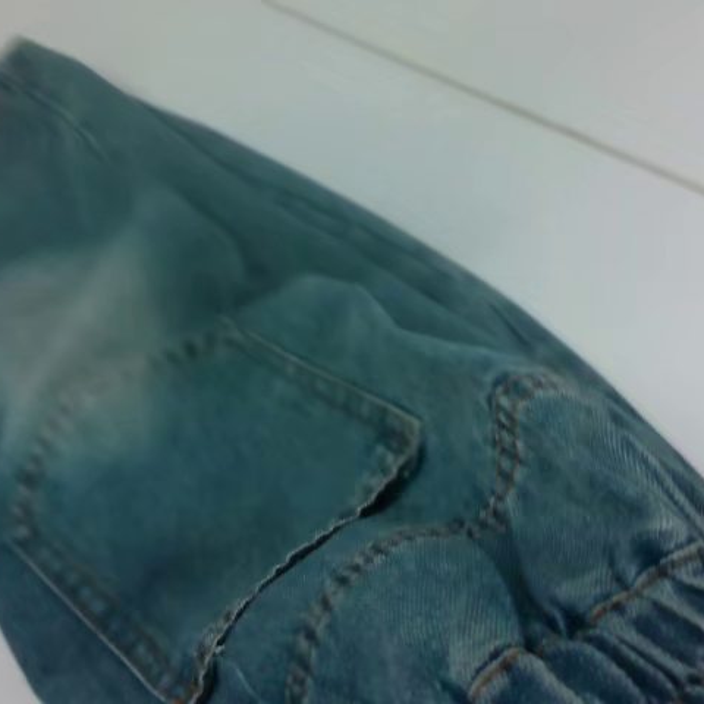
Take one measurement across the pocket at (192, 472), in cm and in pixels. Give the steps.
Real span ≈ 12.9 cm
Opposite edges: (70, 605), (298, 358)
Apparent span = sqrt((298 - 70)^2 + (605 - 358)^2) = 336 px
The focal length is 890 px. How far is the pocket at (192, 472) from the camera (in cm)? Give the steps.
Depth = focal length * real span / apparent span = 890 * 12.9 / 336 = 34.2 cm
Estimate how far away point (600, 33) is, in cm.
45.1
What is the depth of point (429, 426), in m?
0.33
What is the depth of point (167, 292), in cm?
40.4
